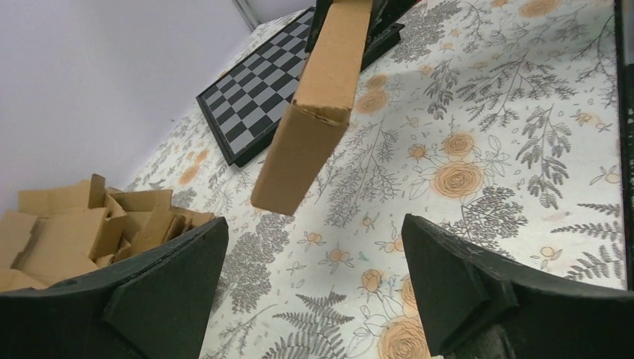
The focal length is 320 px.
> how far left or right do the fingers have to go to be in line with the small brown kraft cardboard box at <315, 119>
0.1 cm right
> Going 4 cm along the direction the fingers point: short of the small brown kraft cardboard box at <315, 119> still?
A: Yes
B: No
B: No
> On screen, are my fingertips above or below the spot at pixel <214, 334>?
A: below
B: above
B: above
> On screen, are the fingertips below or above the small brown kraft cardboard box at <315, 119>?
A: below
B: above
A: below
